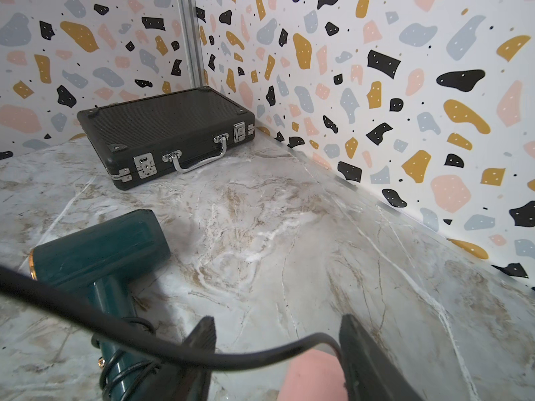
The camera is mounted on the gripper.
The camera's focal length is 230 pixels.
Is the handle found on the right side of the jaws from the camera's view? -> No.
Would the gripper still be short of the handle after advancing 60 cm in the direction it points? -> No.
